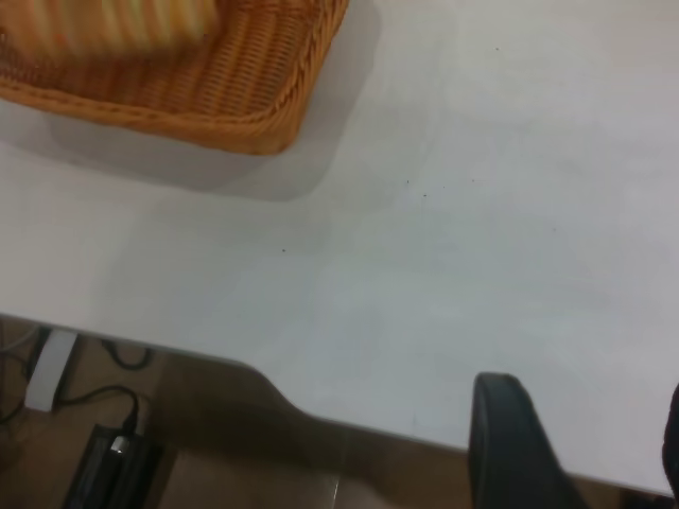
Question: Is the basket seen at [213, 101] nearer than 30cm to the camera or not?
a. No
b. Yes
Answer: a

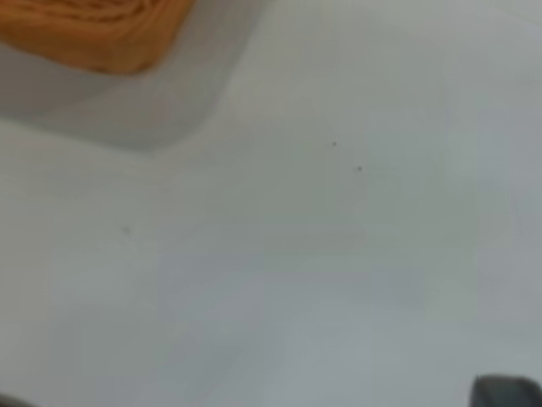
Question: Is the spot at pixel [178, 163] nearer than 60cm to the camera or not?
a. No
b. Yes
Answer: b

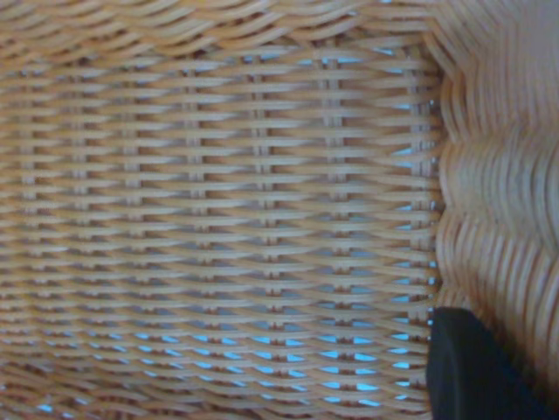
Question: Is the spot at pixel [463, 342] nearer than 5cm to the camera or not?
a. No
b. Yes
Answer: a

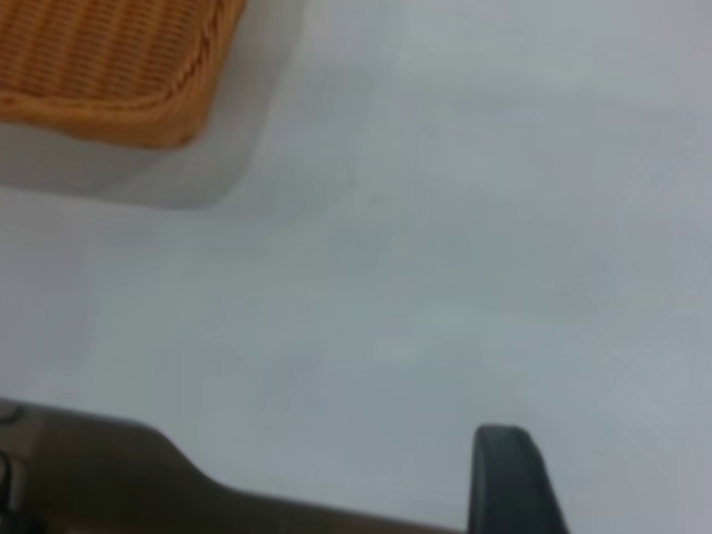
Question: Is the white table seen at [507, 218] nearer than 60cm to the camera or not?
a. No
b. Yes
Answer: b

